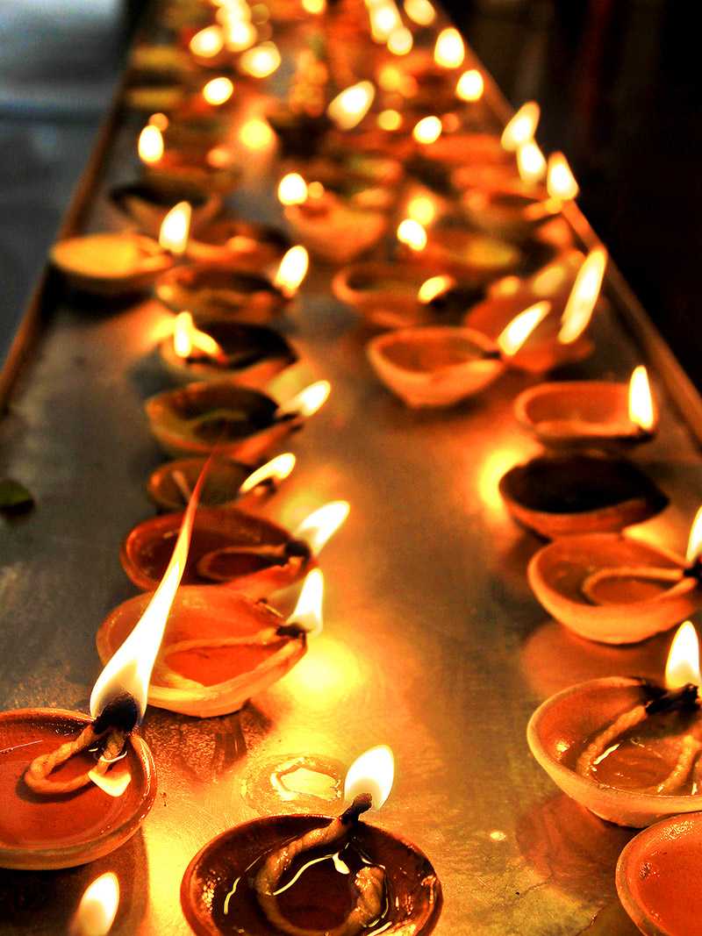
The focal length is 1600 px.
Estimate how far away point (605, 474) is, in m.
0.615
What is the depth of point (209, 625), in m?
0.511
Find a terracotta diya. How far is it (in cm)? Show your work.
Pixel: (579, 493)
Endpoints: (501, 491), (668, 499)
Span in the image = sqrt((668 - 501)^2 + (499 - 491)^2) = 167 px
Real span ≈ 6.3 cm
Depth = focal length * real span / span in the image = 1600 * 6.3 / 167 = 60.4 cm
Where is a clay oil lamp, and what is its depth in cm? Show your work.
Pixel: (232, 549)
Endpoints: (120, 555), (327, 539)
Span in the image = sqrt((327 - 120)^2 + (555 - 539)^2) = 208 px
Real span ≈ 7.1 cm
Depth = focal length * real span / span in the image = 1600 * 7.1 / 208 = 54.6 cm
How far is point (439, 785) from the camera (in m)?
0.487
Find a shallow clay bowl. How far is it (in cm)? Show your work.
Pixel: (208, 648)
Endpoints: (97, 641), (302, 654)
Span in the image = sqrt((302 - 97)^2 + (654 - 641)^2) = 205 px
Real span ≈ 6.3 cm
Depth = focal length * real span / span in the image = 1600 * 6.3 / 205 = 49.2 cm
